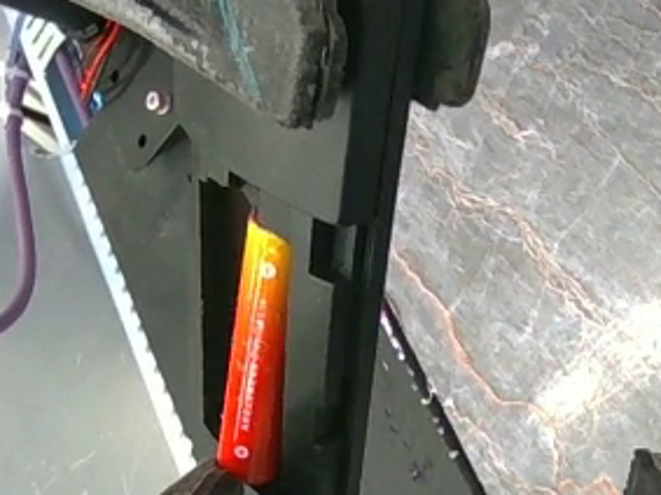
Compute the depth of the orange-red battery at (248, 356) in camera coordinates.
Options: 0.045 m | 0.077 m | 0.132 m
0.132 m
What's the camera's distance to the remote control at (384, 145)?
Options: 0.060 m | 0.110 m
0.110 m
Point (461, 59) and point (75, 159): which is further from the camera?
Options: point (75, 159) | point (461, 59)
point (75, 159)
Estimate the distance between the camera and point (615, 166).
Options: 0.275 m | 0.395 m | 0.567 m | 0.814 m
0.275 m
How far are the orange-red battery at (248, 356) and the remote control at (384, 145) from each other?
Options: 0.006 m | 0.011 m | 0.021 m | 0.040 m
0.040 m
From the camera, how far is point (318, 33)?
Options: 0.170 m | 0.028 m | 0.093 m | 0.051 m
0.093 m
